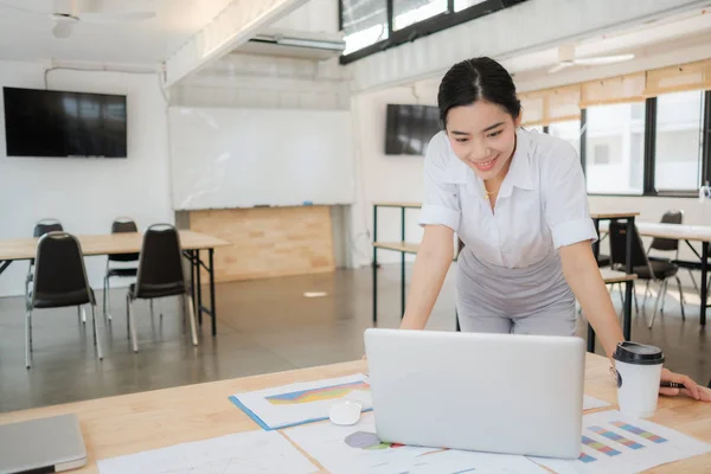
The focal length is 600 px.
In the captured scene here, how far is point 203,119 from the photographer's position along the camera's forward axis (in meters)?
7.30

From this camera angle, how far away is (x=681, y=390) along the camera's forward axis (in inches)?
49.3

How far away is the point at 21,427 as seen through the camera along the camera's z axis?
1089 millimetres

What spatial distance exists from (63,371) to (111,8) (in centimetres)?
308

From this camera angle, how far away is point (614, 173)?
26.2 feet

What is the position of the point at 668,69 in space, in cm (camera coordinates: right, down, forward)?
(359, -192, 692)

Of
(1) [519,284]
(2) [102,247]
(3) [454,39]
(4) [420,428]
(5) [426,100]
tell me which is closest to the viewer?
(4) [420,428]

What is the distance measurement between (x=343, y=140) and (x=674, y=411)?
7.24 metres

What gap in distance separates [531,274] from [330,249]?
6812 millimetres

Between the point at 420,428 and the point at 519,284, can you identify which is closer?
the point at 420,428

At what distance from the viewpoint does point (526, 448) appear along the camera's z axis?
987 mm

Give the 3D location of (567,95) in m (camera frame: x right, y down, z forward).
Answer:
(2.91, -1.95, 8.32)

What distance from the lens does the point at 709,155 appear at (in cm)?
671

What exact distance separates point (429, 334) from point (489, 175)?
0.48m

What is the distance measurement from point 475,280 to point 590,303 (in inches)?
17.7

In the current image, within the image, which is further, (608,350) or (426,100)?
(426,100)

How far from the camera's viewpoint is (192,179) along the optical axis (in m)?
7.27

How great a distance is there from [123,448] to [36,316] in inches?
200

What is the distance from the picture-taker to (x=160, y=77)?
7.27 m

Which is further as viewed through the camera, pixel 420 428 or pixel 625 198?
pixel 625 198

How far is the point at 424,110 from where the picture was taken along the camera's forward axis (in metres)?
8.81

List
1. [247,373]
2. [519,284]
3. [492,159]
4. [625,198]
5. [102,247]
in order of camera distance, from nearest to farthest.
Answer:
[492,159]
[519,284]
[247,373]
[102,247]
[625,198]

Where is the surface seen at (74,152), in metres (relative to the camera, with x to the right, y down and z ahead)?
(-3.14, -0.94, 6.73)
